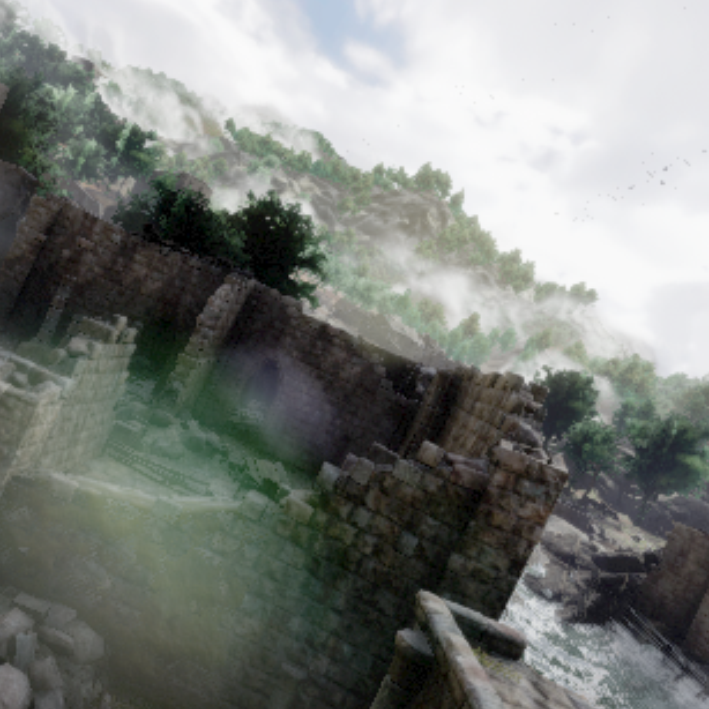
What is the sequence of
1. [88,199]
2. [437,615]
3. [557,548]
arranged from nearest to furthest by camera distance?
[437,615] → [557,548] → [88,199]

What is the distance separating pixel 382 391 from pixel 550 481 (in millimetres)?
20178

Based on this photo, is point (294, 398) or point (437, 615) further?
point (294, 398)

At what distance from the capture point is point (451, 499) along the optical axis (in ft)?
46.9

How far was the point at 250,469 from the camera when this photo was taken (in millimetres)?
26813

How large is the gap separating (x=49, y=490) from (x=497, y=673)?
9.23 m

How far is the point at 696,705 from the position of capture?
1584 inches

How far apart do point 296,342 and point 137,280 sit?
796cm

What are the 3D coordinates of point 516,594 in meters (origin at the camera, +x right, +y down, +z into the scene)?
(10.17, 15.29, 47.17)

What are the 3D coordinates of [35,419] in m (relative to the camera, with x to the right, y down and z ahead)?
(-6.18, 1.26, 14.11)

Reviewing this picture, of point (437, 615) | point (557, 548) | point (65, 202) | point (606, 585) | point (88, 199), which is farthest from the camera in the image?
point (88, 199)

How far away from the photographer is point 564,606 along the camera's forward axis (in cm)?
4921

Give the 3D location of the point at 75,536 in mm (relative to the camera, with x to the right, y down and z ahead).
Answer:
(-5506, 3595, 14341)

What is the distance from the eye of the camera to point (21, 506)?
14.2m

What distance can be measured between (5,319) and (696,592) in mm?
44960

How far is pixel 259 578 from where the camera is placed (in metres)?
14.4

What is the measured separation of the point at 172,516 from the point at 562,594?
43299mm

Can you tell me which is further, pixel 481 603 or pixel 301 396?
pixel 301 396

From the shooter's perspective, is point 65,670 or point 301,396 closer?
point 65,670

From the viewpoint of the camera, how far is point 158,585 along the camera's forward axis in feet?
46.9

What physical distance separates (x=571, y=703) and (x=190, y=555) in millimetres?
7629

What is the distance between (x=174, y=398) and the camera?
92.9ft

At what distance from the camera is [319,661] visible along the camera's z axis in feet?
47.1
